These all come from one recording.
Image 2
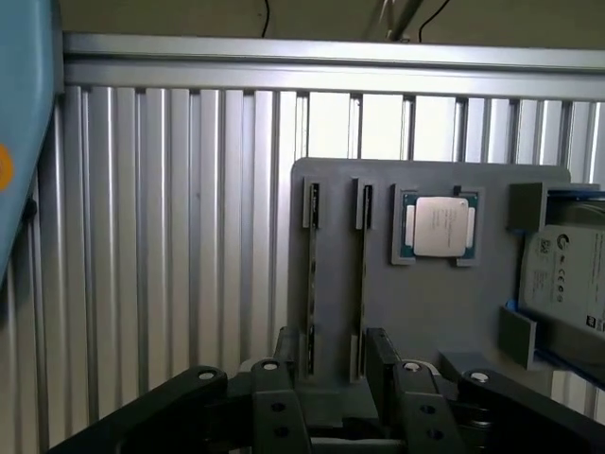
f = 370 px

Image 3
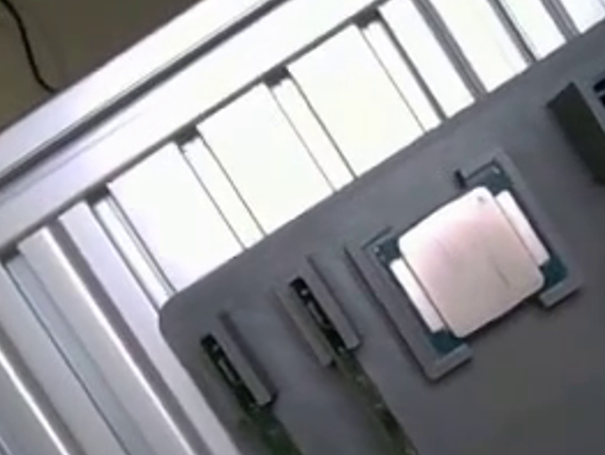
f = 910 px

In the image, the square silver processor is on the right.
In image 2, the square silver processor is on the right.
